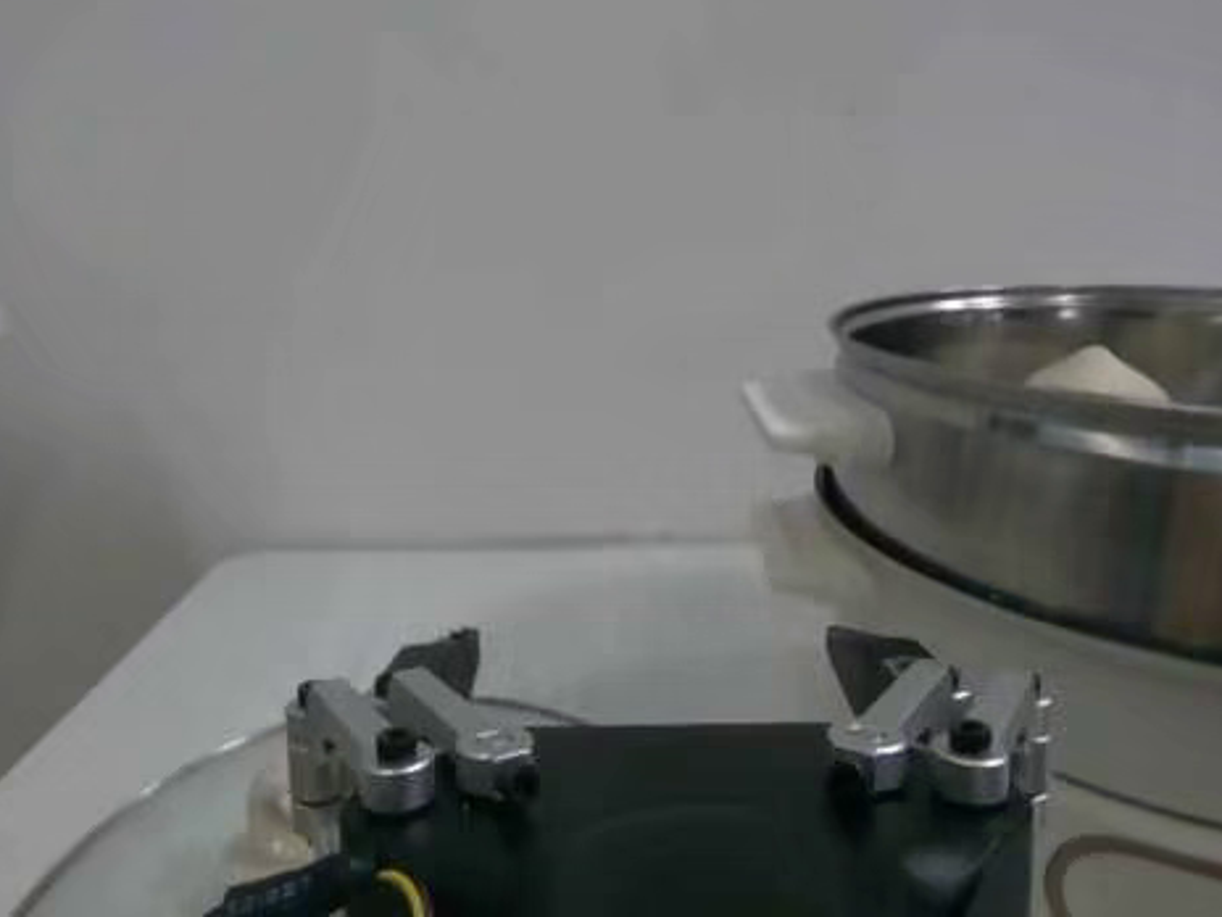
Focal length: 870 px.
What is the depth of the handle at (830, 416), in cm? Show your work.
True span ≈ 5.2 cm
Opposite edges: (753, 411), (889, 420)
Span in pixels = √((889 - 753)² + (420 - 411)²) = 136 px
Depth = focal length · true span / span in pixels = 870 · 5.2 / 136 = 33.3 cm
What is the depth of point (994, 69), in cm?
60.1
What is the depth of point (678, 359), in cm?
66.2
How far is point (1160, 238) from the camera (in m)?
0.635
